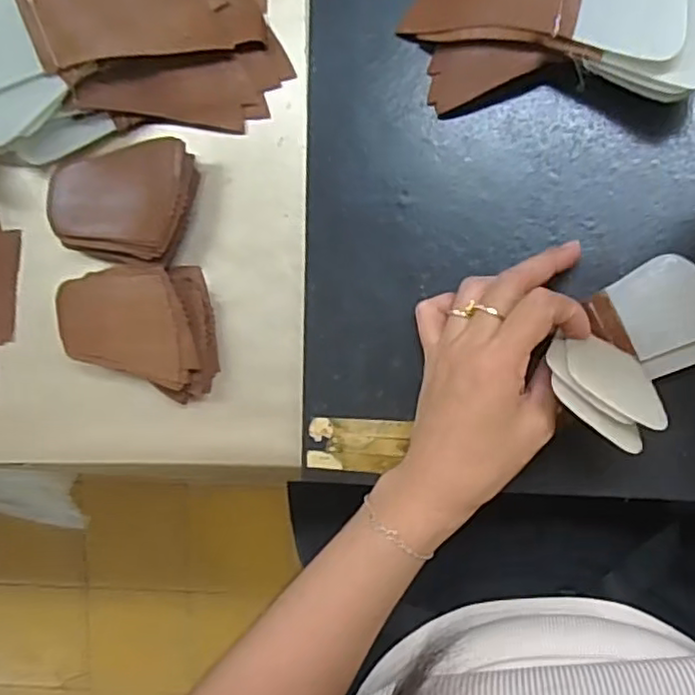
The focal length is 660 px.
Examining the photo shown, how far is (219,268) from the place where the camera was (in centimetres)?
43.5

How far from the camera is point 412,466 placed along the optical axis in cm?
34.0

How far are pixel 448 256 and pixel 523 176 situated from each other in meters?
0.060

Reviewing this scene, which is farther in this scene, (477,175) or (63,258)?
(63,258)

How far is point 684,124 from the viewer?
13.71 inches

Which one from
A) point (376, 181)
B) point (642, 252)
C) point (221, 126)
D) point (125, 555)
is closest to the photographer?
point (642, 252)

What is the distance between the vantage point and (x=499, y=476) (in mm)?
317

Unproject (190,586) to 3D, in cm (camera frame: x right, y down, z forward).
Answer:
(-28.0, 43.7, 122.5)

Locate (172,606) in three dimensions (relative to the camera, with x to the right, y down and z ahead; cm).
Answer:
(-31.9, 48.4, 125.2)

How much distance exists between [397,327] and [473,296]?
59mm

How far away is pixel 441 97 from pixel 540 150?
0.062 meters

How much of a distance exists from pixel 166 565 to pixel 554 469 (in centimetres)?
101.7

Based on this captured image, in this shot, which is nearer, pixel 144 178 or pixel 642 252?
pixel 642 252

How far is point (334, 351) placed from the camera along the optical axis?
393 millimetres

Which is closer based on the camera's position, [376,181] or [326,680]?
[326,680]

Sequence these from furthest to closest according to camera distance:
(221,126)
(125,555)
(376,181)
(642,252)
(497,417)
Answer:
(125,555) → (221,126) → (376,181) → (642,252) → (497,417)

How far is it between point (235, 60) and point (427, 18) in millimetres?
122

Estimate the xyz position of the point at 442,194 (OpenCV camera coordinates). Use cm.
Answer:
(5.6, -8.6, 38.0)

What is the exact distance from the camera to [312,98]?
1.315 ft

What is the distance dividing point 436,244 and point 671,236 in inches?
5.13

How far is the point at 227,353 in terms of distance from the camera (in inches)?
17.14

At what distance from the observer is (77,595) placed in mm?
1286

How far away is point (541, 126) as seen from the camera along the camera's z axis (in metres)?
0.367
